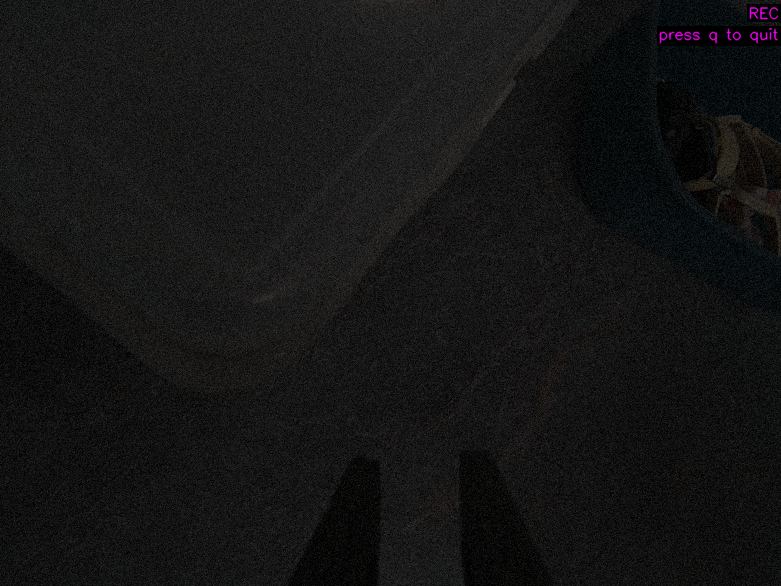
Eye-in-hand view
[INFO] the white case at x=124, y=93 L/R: left
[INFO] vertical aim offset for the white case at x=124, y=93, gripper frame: up by 7.7 cm
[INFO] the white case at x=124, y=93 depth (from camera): 6.1 cm
